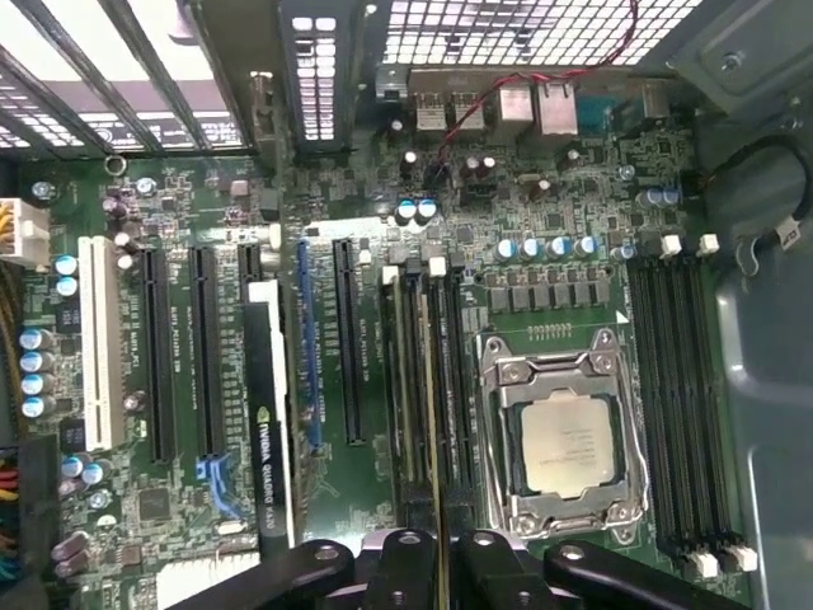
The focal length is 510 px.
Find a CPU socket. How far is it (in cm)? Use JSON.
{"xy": [563, 463], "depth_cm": 22.9}
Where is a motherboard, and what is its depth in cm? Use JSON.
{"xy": [379, 337], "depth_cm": 22.8}
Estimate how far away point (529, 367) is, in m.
0.234
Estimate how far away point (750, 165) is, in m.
0.226
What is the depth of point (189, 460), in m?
0.213
